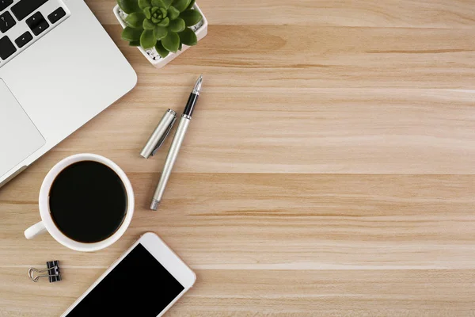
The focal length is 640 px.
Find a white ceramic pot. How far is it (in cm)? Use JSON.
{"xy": [171, 55], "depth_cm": 59.6}
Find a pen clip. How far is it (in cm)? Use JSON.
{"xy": [164, 137], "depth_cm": 60.2}
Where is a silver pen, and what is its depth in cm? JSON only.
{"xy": [176, 143], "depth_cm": 59.7}
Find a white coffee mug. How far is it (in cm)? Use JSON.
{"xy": [47, 215], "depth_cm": 54.7}
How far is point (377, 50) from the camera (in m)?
0.615
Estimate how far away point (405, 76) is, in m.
0.616
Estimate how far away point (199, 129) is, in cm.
60.9
